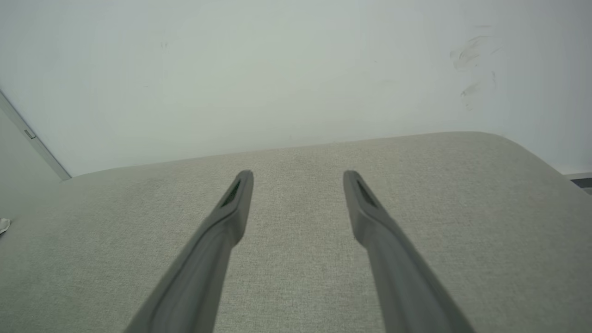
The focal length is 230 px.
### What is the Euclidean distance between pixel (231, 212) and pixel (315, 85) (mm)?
562 millimetres

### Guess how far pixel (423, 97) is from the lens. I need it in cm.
58.1 centimetres

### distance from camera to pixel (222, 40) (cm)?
55.9 centimetres

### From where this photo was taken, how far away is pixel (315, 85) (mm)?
592 millimetres

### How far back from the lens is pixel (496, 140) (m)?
0.406 metres

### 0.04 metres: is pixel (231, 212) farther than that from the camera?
Yes

